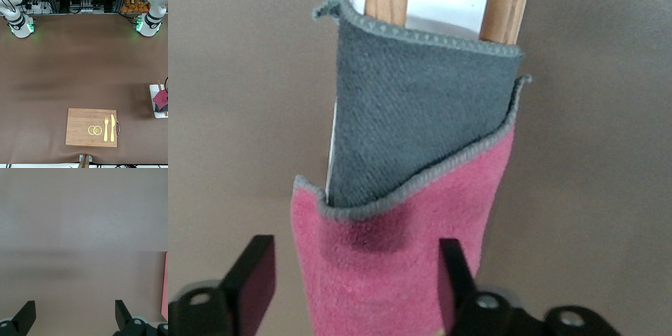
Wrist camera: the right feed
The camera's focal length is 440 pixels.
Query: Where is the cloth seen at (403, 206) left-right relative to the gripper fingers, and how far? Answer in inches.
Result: Right: 0.7 inches
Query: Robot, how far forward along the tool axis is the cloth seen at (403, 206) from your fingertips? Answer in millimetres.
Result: 7 millimetres
